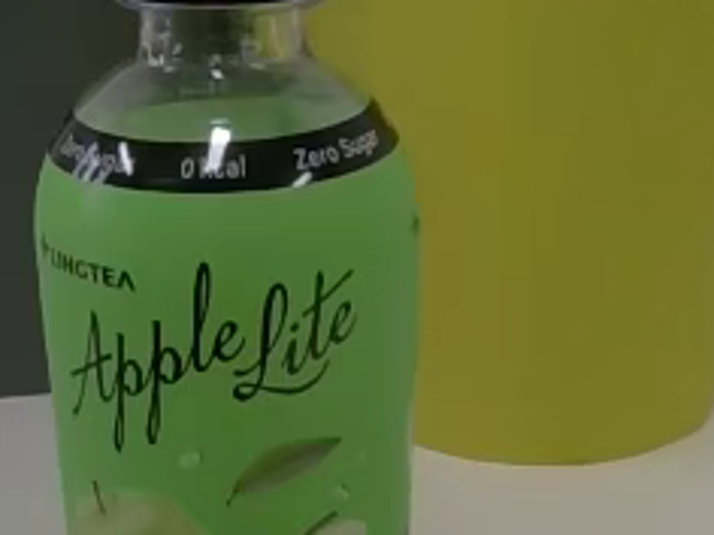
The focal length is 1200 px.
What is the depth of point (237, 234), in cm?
16.6
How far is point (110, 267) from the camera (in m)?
0.171
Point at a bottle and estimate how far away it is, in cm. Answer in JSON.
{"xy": [228, 439], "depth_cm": 17.9}
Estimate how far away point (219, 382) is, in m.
0.175
